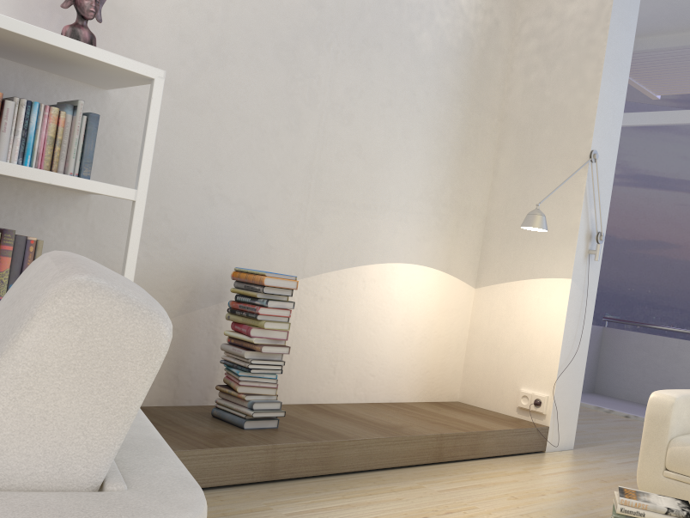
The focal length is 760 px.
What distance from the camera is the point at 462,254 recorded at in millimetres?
5057

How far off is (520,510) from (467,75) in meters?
2.81

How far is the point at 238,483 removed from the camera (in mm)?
3011

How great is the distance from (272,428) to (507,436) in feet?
5.19

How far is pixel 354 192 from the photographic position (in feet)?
14.1

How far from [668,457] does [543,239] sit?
1693 mm

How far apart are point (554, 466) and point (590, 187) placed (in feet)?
5.67

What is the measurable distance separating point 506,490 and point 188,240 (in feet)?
6.27

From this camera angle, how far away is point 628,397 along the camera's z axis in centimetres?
809

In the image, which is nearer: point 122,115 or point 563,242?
point 122,115

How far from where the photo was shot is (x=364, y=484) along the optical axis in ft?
10.9

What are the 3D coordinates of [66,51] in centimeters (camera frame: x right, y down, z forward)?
(-96, -72, 267)

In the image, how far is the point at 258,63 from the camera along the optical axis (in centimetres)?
377

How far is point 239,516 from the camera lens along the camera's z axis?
2666mm

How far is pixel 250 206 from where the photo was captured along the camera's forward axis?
150 inches

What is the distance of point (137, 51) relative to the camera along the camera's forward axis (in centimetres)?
333

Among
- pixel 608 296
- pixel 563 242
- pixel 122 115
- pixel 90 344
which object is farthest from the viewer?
pixel 608 296

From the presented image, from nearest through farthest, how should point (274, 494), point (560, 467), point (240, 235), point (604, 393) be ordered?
point (274, 494)
point (240, 235)
point (560, 467)
point (604, 393)

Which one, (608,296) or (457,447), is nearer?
(457,447)

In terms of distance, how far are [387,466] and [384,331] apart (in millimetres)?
1105

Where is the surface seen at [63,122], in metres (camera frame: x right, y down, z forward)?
(-1.00, -0.48, 2.73)

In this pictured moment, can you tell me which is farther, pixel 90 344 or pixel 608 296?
pixel 608 296

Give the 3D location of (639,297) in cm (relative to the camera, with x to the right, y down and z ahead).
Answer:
(422, 55, 1081)
